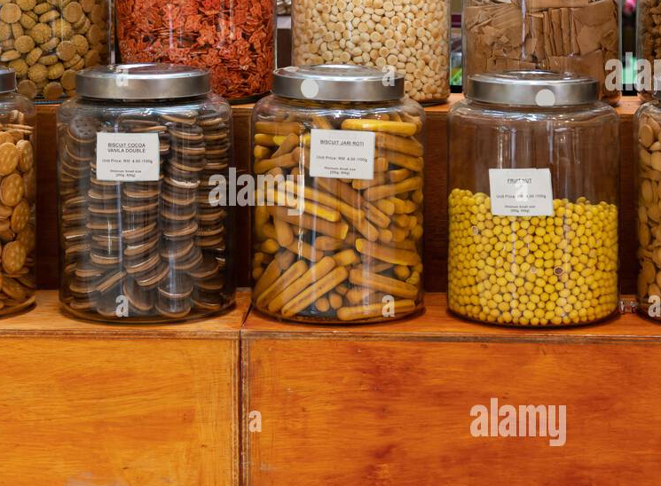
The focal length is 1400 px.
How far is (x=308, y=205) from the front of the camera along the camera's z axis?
5.45 ft

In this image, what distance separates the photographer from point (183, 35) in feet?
5.90

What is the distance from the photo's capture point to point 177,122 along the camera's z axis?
164cm

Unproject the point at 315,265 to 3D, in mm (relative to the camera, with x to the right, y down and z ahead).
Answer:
(-18, 27, 1676)

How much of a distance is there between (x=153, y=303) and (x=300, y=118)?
28 cm

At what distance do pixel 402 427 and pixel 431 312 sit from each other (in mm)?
171

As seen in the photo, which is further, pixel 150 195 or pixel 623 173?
pixel 623 173

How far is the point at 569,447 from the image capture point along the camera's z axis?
5.48 feet

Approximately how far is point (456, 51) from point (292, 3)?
75 centimetres

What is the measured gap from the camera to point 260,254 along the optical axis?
1726 millimetres

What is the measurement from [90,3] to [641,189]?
75 centimetres

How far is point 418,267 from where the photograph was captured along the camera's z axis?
68.2 inches

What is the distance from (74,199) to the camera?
1.67 m

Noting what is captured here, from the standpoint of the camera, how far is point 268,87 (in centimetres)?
188

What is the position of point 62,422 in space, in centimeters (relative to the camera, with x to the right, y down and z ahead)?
(-32, 21, 166)

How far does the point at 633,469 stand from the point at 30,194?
2.63 ft

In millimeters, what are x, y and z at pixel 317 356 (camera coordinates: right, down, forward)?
(-16, 134, 1661)

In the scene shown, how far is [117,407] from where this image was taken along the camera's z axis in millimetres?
1657

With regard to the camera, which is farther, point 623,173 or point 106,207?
point 623,173

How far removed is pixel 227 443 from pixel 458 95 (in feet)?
2.16
